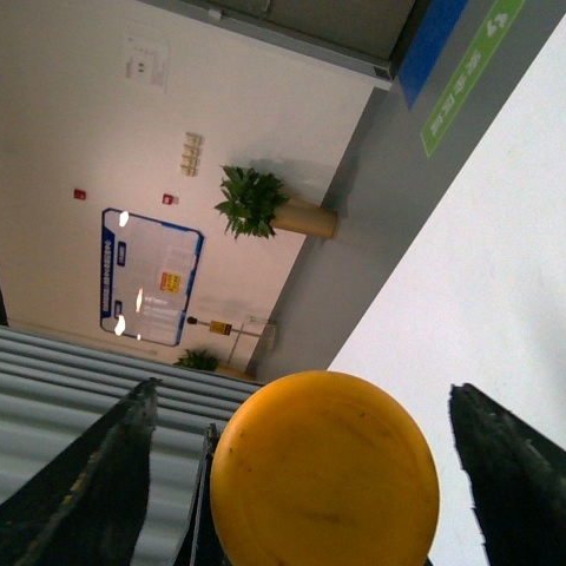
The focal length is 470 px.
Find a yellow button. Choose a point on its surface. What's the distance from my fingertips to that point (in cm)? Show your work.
Where the fingertips would meet: at (294, 393), depth ≈ 10.0 cm
Yellow button: at (322, 473), depth ≈ 7.8 cm
Ahead = object depth - fingertip depth = 7.8 - 10.0 = -2.2 cm
Right of the fingertips ≈ 0.3 cm
Down from the fingertips ≈ 0.8 cm
Straight-line distance = √(ahead² + right² + down²) = √((-2.2)² + 0.3² + 0.8²) = 2.4 cm
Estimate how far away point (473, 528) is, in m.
0.08
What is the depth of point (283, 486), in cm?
7.7
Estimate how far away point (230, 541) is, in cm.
7.5
